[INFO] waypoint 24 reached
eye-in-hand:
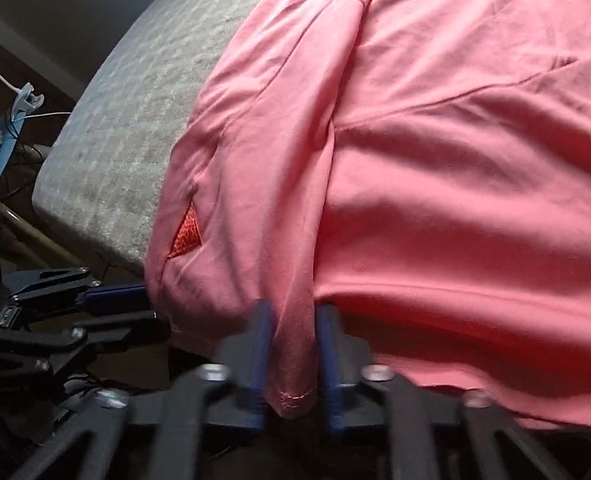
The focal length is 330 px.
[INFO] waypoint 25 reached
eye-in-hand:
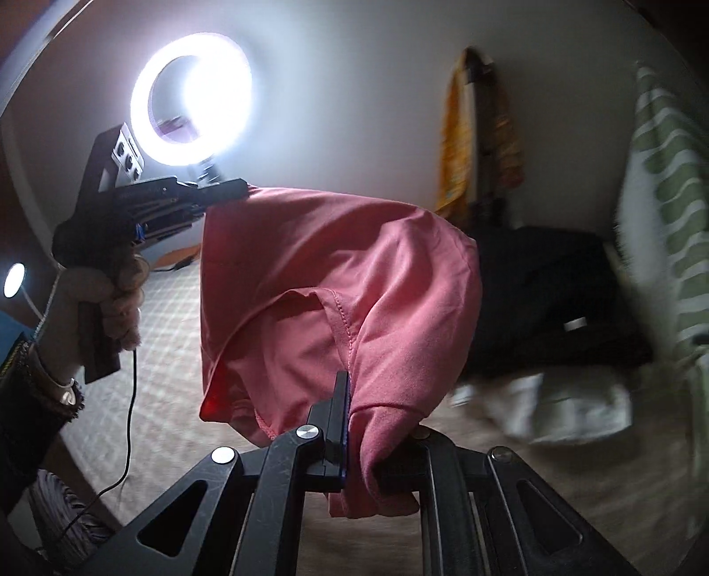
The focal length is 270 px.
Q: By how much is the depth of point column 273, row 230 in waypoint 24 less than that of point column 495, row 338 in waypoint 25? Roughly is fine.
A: 10 cm
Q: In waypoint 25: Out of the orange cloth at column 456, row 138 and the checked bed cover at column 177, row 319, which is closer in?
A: the orange cloth
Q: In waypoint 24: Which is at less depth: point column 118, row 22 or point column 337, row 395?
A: point column 337, row 395
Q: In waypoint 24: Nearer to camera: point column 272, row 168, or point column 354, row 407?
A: point column 354, row 407
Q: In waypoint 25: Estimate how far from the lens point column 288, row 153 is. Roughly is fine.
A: ~45 cm
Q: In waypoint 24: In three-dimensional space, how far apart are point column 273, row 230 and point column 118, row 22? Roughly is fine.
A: ~114 cm
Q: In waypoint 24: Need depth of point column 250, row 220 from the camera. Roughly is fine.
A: ~14 cm
